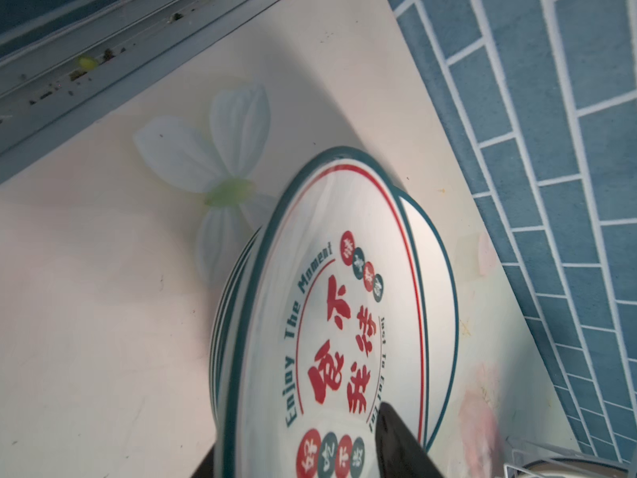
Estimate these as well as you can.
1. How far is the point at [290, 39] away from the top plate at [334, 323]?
18 cm
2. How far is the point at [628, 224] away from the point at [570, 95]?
15 cm
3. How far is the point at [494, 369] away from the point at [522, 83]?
31 cm
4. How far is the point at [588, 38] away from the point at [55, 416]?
40 cm
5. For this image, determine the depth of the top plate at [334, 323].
17 cm
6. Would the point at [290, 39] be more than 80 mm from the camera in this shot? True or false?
true
